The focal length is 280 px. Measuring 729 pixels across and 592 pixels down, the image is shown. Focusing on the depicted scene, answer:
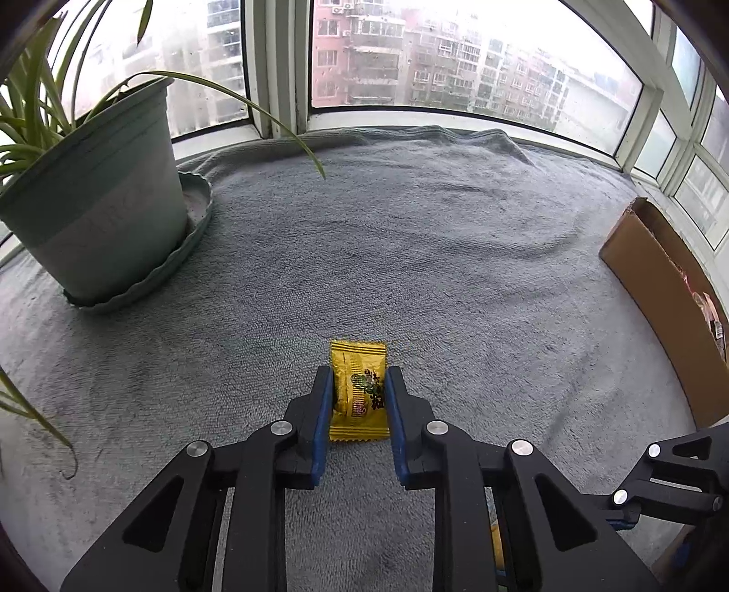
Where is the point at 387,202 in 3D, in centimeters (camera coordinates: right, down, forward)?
(2.2, -7.8, 20.8)

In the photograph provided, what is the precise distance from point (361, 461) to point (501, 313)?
117 mm

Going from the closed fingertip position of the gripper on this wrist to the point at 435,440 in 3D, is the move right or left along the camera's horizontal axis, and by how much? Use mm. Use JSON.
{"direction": "right", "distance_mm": 23}

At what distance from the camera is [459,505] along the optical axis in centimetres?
4.9

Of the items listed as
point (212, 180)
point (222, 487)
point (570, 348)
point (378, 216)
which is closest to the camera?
point (222, 487)

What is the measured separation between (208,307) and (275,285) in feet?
0.14

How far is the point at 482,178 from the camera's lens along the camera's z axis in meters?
0.25

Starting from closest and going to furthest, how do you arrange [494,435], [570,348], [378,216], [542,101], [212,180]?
[494,435] < [570,348] < [378,216] < [212,180] < [542,101]

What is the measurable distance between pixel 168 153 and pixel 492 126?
424 millimetres

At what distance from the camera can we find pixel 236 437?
0.11 metres

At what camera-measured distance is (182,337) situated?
132mm

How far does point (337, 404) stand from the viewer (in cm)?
11.4

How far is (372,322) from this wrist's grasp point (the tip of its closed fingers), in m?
0.03

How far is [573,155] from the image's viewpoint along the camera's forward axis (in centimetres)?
39.0

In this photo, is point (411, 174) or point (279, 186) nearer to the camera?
point (279, 186)

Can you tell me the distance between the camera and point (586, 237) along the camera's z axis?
0.722 ft

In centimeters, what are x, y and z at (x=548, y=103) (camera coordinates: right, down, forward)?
(35.1, -37.0, 32.8)

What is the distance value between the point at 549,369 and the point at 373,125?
306 millimetres

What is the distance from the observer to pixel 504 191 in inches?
9.55

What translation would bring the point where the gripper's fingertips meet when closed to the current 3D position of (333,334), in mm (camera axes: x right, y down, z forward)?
(-13, -19, 11)

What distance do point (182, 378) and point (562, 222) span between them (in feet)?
1.13

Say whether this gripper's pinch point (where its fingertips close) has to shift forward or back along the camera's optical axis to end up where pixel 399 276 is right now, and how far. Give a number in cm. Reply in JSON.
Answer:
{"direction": "forward", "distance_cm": 3.6}

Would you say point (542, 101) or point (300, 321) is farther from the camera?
point (542, 101)

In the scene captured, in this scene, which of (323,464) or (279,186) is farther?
(279,186)

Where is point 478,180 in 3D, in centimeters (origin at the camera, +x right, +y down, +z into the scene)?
(12.2, -12.5, 24.8)

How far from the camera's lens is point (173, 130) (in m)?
0.23

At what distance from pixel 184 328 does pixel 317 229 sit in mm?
107
